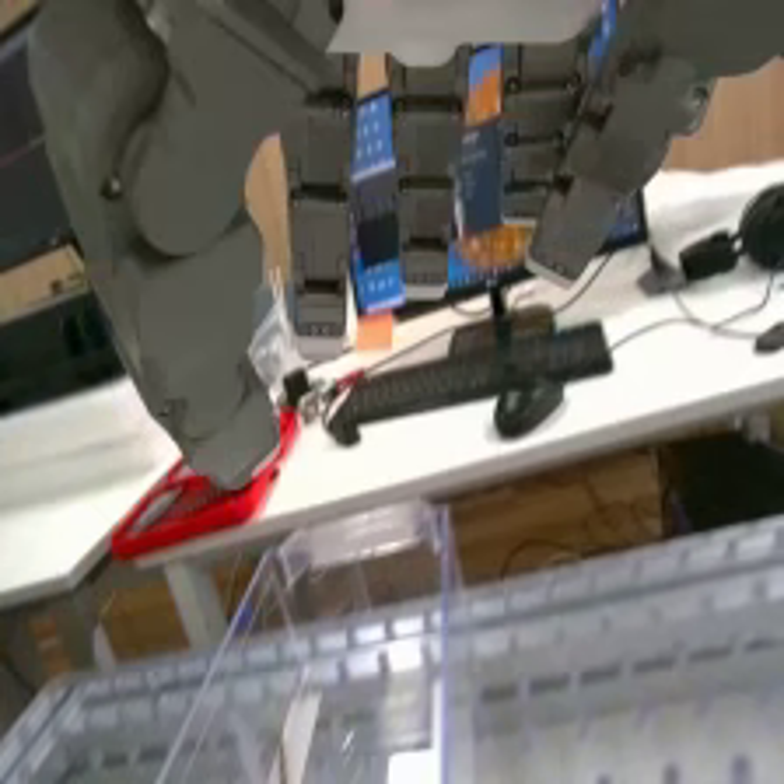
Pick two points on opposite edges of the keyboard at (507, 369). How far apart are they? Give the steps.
Actual size ≈ 42.2 cm
Edge pixels: (334, 418), (603, 343)
Size in the image = √((603 − 334)² + (418 − 343)²) = 279 px
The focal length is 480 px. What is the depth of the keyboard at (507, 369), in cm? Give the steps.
Depth = focal length × actual size ÷ size in the image = 480 × 42.2 ÷ 279 = 72.6 cm
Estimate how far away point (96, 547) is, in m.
0.70
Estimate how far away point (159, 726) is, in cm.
28.3
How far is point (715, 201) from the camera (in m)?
0.85
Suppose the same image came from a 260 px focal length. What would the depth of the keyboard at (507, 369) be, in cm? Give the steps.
Depth = focal length × actual size ÷ size in the image = 260 × 42.2 ÷ 279 = 39.3 cm
